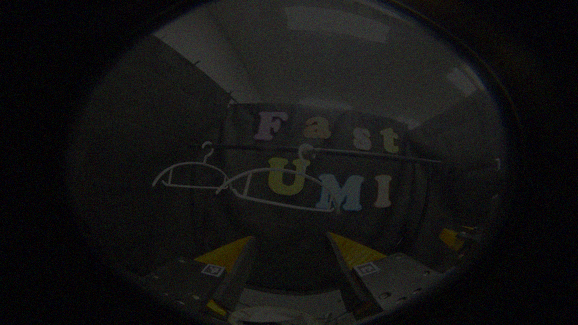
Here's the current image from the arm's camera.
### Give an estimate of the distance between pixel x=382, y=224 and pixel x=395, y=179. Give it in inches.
approximately 9.4 inches

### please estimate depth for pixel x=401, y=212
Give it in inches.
approximately 19.5 inches

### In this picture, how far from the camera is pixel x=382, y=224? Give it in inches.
approximately 19.7 inches

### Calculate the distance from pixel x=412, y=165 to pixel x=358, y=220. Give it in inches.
approximately 15.9 inches

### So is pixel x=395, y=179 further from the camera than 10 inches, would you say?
yes

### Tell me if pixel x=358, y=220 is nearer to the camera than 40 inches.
yes

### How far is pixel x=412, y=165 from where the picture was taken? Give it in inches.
approximately 19.9 inches

